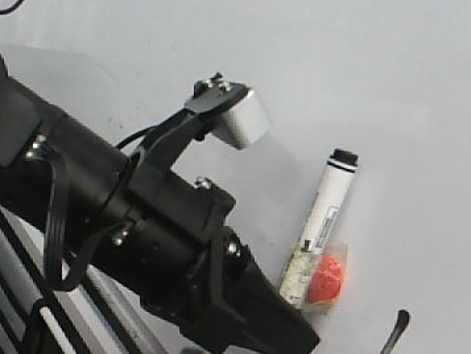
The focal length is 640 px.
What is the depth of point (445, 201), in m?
0.30
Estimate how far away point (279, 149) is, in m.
0.39
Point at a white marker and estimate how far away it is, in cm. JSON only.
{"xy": [341, 167], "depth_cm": 34.5}
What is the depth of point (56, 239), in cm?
28.2
